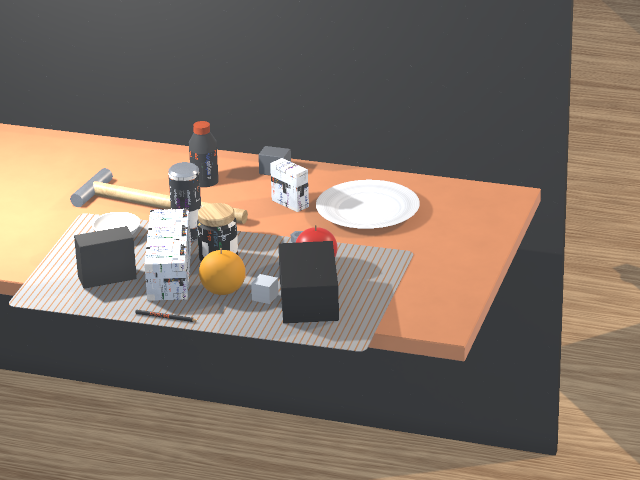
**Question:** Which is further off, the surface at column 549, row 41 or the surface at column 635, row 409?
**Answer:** the surface at column 635, row 409

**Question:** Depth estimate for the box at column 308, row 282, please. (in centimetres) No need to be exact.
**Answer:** 336 centimeters

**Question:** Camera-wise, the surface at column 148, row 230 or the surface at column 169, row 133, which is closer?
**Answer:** the surface at column 148, row 230

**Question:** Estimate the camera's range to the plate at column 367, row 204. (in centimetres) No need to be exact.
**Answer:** 373 centimeters

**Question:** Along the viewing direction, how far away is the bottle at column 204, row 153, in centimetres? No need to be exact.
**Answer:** 378 centimeters

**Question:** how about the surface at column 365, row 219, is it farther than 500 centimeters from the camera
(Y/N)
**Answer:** N

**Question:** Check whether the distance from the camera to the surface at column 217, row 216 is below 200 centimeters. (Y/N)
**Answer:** N

